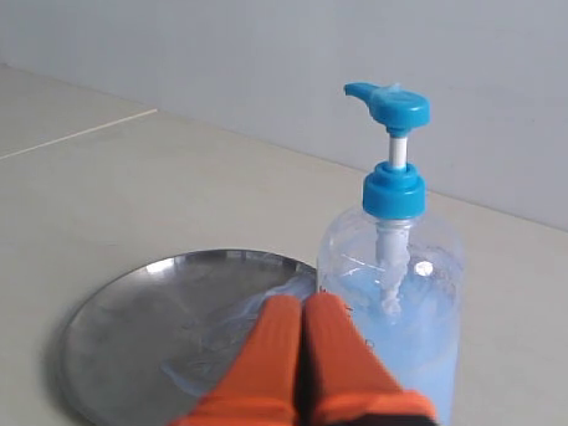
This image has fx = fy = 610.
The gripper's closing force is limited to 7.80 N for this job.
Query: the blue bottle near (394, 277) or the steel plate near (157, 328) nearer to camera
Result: The blue bottle
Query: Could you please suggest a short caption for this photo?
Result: Gripper near a pump bottle and plate
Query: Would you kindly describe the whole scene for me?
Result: A clear bottle with a blue pump top stands on a pale beige surface beside a round, shiny metal plate with some translucent gel-like material on it. The orange fingers of a gripper reach in from the bottom of the picture. A plain, pale wall is in the background.
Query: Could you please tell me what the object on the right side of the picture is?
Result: A clear pump bottle
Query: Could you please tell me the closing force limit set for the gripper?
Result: 7.80 N
